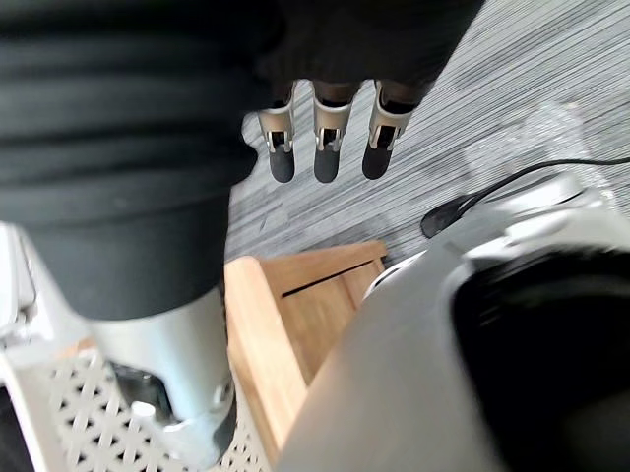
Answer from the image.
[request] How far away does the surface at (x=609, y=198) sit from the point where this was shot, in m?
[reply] 0.496 m
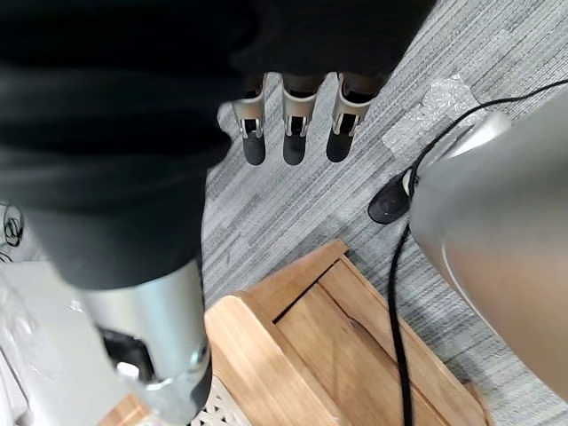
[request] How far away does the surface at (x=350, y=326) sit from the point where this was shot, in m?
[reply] 0.346 m
